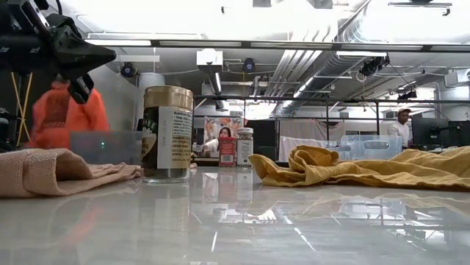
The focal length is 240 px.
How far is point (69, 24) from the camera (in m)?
0.41
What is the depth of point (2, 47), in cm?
34.5
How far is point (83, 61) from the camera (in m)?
0.38
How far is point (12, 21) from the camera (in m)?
0.38
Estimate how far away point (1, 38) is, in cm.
35.0
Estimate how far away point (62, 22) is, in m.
0.40
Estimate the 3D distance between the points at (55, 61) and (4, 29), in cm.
9.7
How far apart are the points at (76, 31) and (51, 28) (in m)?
0.07
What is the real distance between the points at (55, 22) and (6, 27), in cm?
7.1
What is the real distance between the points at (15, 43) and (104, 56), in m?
0.12
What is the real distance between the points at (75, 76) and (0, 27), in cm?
12.9
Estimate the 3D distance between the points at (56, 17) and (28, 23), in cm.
10.9
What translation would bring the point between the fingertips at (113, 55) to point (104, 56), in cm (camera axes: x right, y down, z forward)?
-0.9, 0.4, -1.0
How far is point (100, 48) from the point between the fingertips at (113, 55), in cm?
2.0
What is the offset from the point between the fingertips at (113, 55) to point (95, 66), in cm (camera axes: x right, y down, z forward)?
-2.8, 1.9, -0.3
